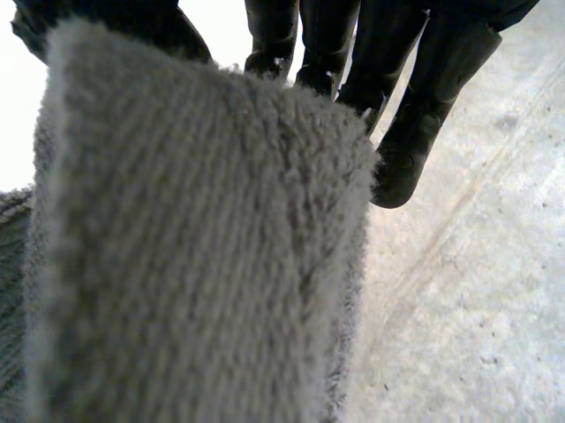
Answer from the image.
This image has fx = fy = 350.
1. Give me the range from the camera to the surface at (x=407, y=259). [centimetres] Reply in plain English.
In this image, the depth of the surface at (x=407, y=259) is roughly 69.8 cm.
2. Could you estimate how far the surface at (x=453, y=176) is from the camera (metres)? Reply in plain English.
The surface at (x=453, y=176) sits 0.753 m from the camera.
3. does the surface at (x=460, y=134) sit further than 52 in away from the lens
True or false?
False
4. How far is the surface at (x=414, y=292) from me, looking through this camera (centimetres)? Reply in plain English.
The surface at (x=414, y=292) sits 66.4 cm from the camera.
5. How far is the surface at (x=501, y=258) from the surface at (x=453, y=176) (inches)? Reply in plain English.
The surface at (x=453, y=176) lies at a distance from the surface at (x=501, y=258) of about 7.9 in.
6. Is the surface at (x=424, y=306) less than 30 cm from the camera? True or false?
False
